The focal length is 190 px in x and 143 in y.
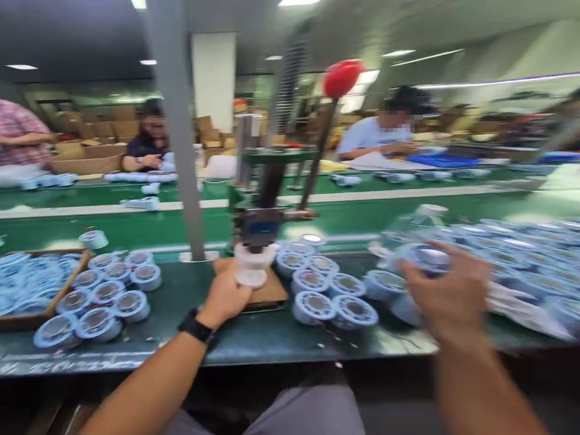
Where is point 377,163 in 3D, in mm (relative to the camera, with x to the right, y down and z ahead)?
(478, -434, 1521)

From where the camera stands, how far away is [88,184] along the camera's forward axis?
0.73 m

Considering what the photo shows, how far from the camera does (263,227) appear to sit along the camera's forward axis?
0.905ft

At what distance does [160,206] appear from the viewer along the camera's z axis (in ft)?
2.03

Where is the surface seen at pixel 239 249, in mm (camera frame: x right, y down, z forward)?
(-81, 73, 324)

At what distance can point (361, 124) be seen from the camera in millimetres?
1688

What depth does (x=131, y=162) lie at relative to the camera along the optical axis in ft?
3.05

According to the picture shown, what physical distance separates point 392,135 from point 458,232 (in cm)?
130.0

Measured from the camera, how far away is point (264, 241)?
299 millimetres

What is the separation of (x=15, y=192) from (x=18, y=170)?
8.60 inches

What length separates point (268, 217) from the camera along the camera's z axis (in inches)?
10.21

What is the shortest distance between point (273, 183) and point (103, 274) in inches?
16.14

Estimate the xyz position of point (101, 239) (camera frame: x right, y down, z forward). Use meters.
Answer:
(-0.515, 0.087, 0.386)

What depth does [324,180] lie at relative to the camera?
119.3cm

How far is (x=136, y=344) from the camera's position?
0.26 meters
